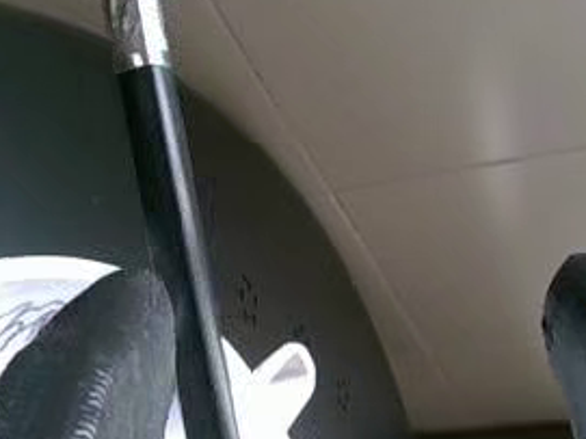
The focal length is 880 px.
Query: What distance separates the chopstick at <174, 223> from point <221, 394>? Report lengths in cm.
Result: 2.7
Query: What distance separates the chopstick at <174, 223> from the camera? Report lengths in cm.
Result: 13.5
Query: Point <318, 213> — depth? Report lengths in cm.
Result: 42.1
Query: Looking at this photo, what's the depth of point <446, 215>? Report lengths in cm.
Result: 42.3
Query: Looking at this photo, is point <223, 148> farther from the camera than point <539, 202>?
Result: No.
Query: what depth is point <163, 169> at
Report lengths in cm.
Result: 13.6
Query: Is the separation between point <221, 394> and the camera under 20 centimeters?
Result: Yes.
